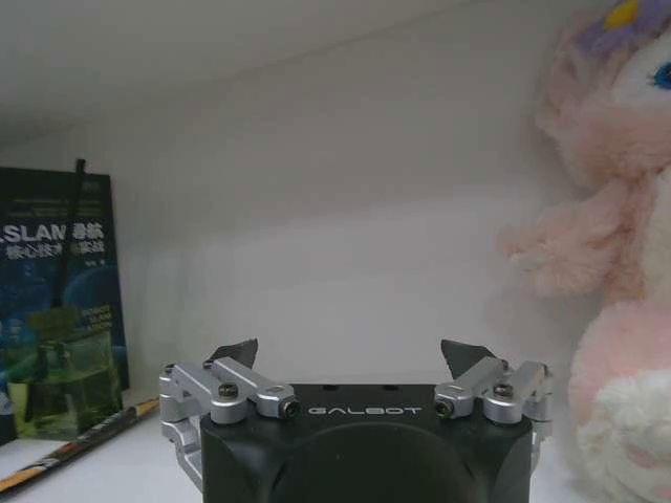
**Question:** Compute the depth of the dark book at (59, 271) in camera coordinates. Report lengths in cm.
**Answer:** Around 37.6 centimeters.

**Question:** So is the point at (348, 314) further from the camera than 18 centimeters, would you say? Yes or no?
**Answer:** yes

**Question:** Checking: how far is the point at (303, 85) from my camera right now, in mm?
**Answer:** 399 millimeters, roughly.

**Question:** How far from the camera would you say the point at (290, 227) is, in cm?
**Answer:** 41.6 centimeters.

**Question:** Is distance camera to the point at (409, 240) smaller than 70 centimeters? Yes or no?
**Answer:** yes

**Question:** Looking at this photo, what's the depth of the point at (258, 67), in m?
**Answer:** 0.407 meters from the camera.

